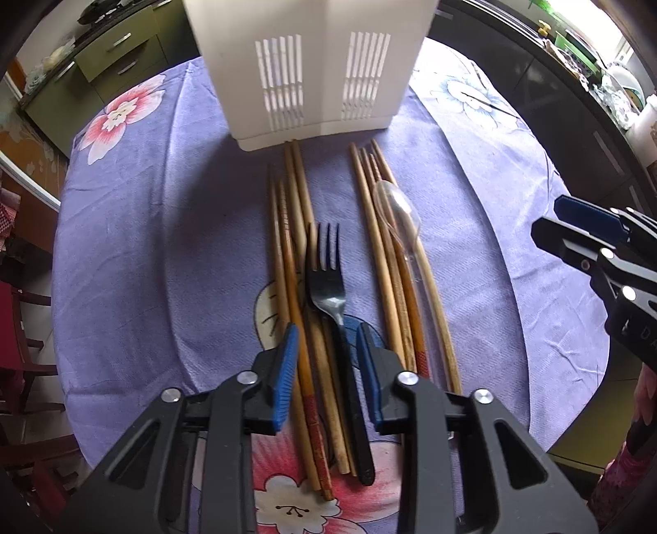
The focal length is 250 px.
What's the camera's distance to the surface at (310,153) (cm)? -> 18.4
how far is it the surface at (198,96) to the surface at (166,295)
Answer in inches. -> 8.7
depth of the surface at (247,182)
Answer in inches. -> 6.9
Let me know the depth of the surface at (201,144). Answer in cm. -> 18.6
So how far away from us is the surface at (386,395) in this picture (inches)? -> 2.9
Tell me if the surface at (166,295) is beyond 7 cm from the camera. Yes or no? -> yes
